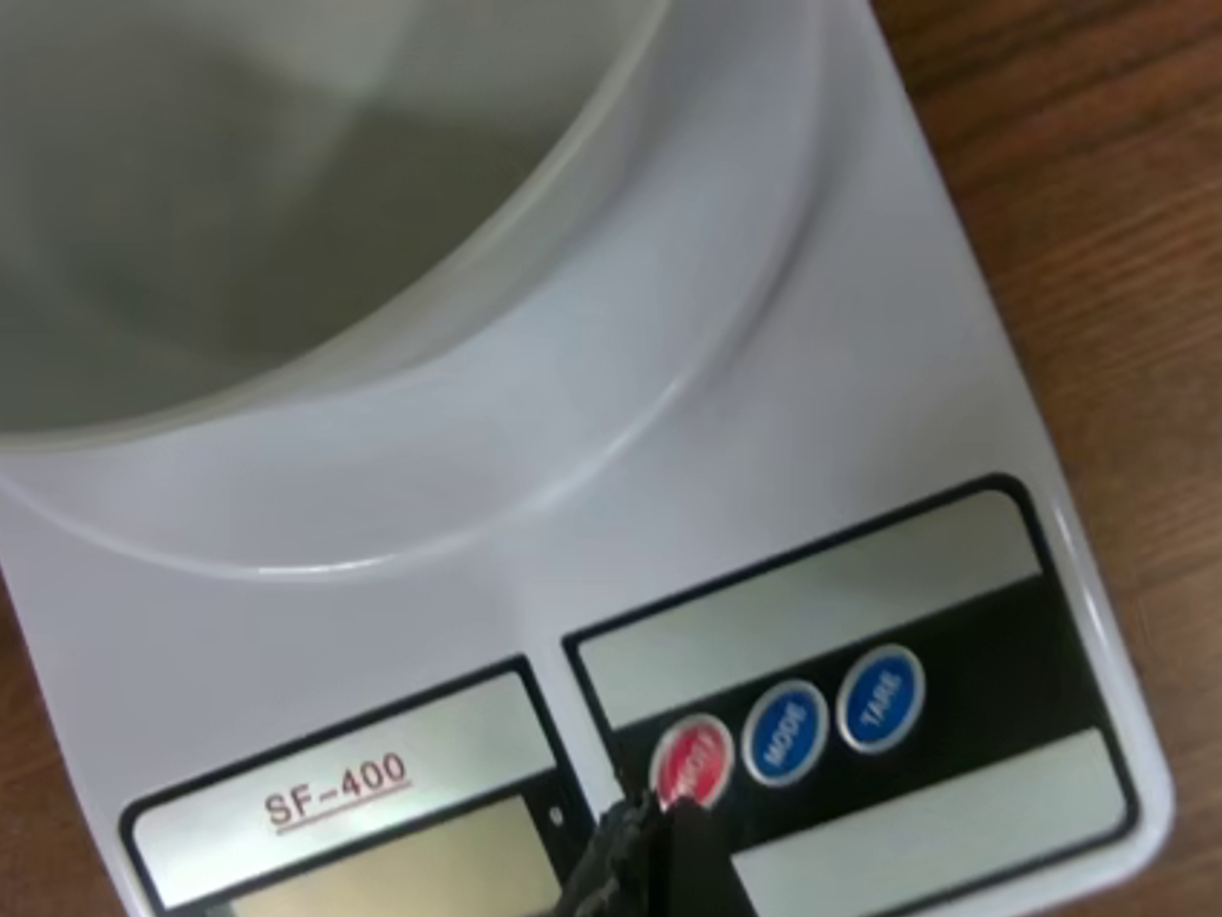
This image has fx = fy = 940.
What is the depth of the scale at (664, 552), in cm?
13.9
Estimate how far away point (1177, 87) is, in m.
0.150
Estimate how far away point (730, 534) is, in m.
0.133
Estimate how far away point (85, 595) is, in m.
0.141
